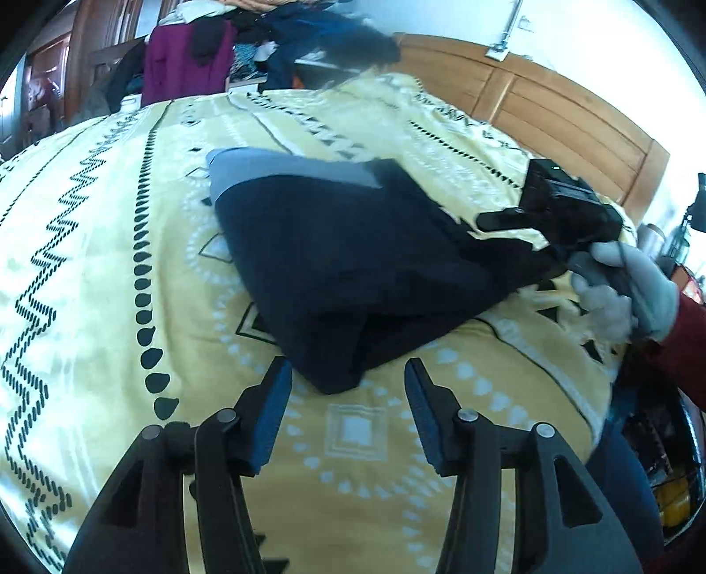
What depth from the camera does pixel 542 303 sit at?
0.274m

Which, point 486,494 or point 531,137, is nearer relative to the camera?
point 486,494

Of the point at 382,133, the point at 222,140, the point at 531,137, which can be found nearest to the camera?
the point at 222,140

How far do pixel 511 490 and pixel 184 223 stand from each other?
1.191 feet

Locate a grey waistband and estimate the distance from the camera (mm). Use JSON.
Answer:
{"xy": [287, 170], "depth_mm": 279}

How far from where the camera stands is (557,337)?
0.774 ft

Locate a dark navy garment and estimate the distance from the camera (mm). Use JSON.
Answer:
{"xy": [353, 264], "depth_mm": 196}

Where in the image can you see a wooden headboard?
(551,110)

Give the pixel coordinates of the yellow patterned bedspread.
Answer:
[110,220]

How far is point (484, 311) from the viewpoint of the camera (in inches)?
9.31

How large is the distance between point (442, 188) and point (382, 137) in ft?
0.875

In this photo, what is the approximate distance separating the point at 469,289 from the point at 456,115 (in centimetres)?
83.0

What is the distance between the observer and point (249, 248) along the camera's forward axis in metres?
0.192

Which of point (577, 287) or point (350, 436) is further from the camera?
point (577, 287)

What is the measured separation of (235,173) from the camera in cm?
25.9

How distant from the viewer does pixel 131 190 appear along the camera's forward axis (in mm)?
250

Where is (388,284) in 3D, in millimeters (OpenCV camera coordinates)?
(26, -8, 188)

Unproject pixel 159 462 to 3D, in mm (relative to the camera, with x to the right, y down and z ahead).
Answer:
(-54, 47, 51)

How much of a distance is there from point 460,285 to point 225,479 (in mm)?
204

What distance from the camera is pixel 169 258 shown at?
19.6 centimetres

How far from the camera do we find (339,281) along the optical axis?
18.0cm
